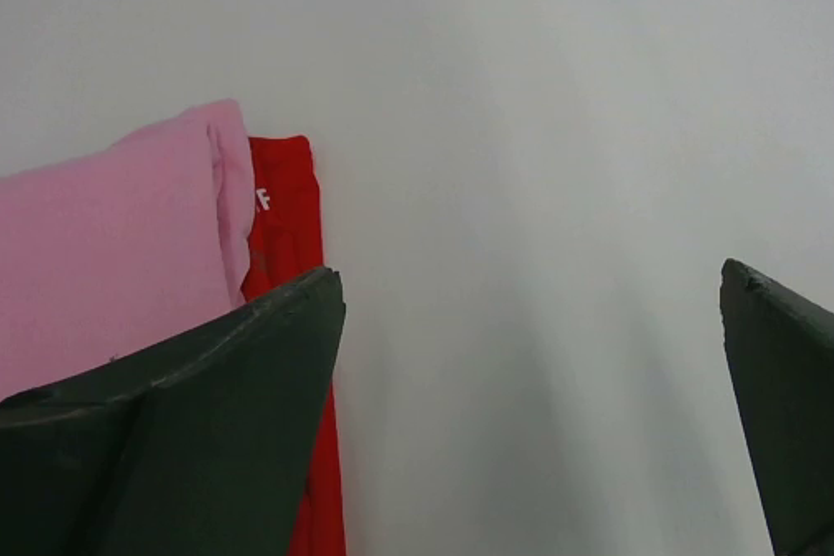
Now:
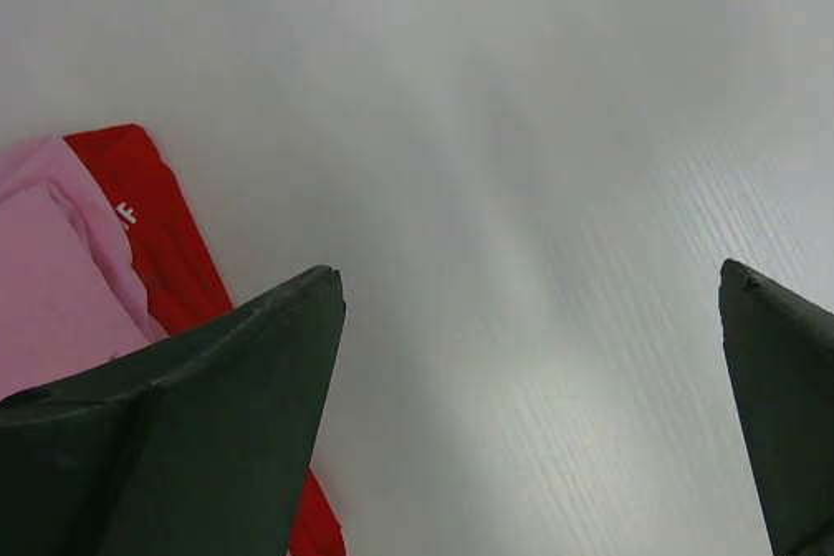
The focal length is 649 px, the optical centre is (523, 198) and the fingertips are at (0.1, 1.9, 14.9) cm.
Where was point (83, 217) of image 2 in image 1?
[224, 171]
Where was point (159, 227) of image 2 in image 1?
[286, 229]
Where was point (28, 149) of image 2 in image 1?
[209, 104]
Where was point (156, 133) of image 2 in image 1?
[318, 152]
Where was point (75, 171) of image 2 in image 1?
[237, 129]
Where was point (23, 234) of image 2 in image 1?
[168, 161]
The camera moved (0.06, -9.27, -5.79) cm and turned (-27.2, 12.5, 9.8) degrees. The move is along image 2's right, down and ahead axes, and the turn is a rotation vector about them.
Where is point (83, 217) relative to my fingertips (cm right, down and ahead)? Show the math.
In image 1: (224, 171)
Lens distortion: small
With the camera's turn undone = (224, 171) rotated by (27.2, -12.5, -9.8) degrees = (-63, -115)
Parallax in y = -115 − 217 = -332 px
Pixels from centre = -115 − 198 = -313 px
Depth = (focal length × move down − pixels from centre × move ahead) ÷ parallax = (649 × (-9.27) − (-313) × (-5.79)) ÷ (-332) = (-6016.23 − 1812.27) ÷ (-332) = -7828.5 ÷ (-332) = 23.6 cm
Right of the camera ≈ -16.2 cm
Down from the camera ≈ 0.7 cm
From the fingertips = (right, down, depth) − fingertips = (-16.2, 0.7, 23.6) − (0.1, 1.9, 14.9) = (-16.3, -1.2, 8.7) cm
Between the fingers? no
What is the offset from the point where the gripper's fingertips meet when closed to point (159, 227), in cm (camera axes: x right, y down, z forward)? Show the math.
In image 1: (286, 229)
Lens distortion: small
With the camera's turn undone = (286, 229) rotated by (27.2, -12.5, -9.8) degrees = (58, -48)
Parallax in y = -48 − 227 = -275 px
Pixels from centre = -48 − 198 = -246 px
Depth = (focal length × move down − pixels from centre × move ahead) ÷ parallax = (649 × (-9.27) − (-246) × (-5.79)) ÷ (-275) = (-6016.23 − 1424.34) ÷ (-275) = -7440.57 ÷ (-275) = 27.1 cm
Right of the camera ≈ -15.4 cm
Down from the camera ≈ 1.2 cm
From the fingertips = (right, down, depth) − fingertips = (-15.4, 1.2, 27.1) − (0.1, 1.9, 14.9) = (-15.5, -0.7, 12.2) cm
Between the fingers? no
